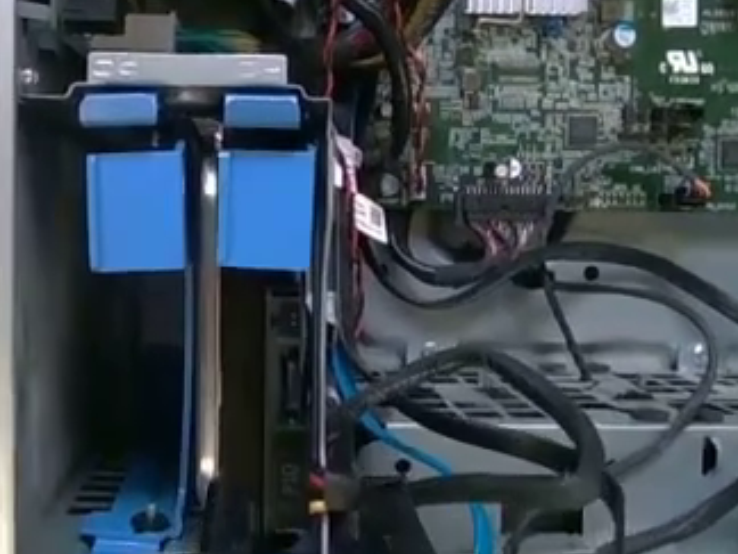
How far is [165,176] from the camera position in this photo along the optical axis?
0.195 meters

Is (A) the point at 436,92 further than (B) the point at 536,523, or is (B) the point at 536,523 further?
(A) the point at 436,92

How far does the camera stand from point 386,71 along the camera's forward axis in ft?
0.966

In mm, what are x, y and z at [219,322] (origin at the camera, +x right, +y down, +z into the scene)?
(-34, 10, 205)

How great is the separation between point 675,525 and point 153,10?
0.780 feet

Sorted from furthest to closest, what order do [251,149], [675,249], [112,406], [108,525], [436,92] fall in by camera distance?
[675,249] → [436,92] → [112,406] → [108,525] → [251,149]

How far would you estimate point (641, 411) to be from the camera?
0.941 ft

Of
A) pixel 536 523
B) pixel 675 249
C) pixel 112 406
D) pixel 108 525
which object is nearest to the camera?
pixel 108 525

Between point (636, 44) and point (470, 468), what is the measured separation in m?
0.181

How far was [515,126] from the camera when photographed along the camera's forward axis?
0.346 m

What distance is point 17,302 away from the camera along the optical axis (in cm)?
18.8

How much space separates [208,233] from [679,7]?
9.08 inches

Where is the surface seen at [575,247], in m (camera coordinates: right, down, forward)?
(0.075, -0.011, 0.348)

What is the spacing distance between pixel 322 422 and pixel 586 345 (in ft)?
0.614

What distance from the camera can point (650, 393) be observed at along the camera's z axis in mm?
318

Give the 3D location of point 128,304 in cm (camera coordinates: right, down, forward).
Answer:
(-9.1, 1.0, 33.5)

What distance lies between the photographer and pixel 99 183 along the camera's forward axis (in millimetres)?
192

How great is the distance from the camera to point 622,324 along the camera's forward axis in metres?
0.371

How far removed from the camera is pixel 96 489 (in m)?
0.252

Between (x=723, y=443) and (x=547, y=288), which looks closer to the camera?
(x=723, y=443)

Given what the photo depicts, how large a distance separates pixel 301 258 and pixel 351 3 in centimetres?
9.4

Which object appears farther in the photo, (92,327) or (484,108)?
(484,108)

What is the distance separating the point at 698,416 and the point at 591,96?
0.412 ft
